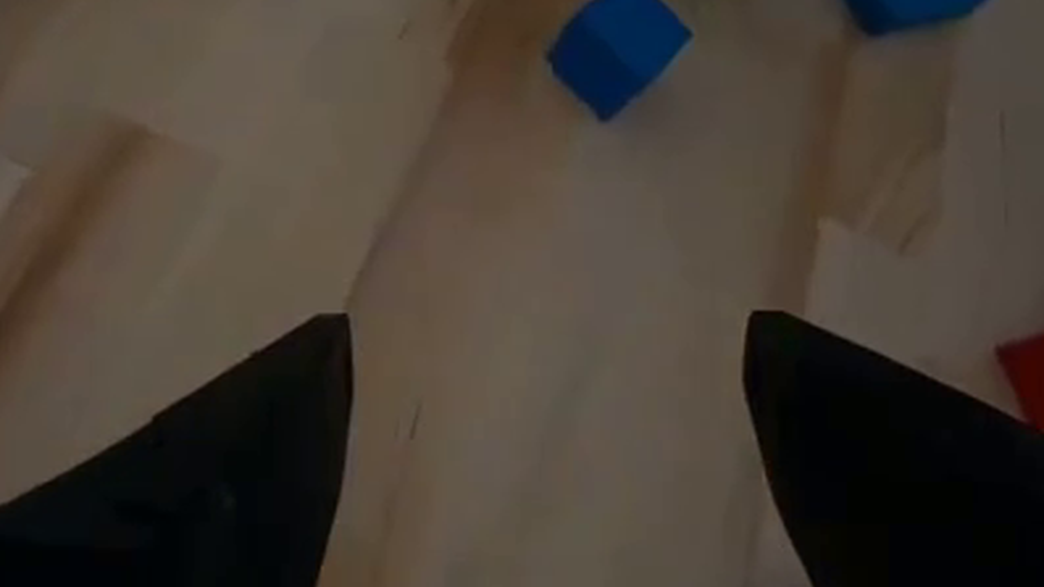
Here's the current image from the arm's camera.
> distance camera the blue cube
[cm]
26.7
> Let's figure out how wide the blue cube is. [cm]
4.1
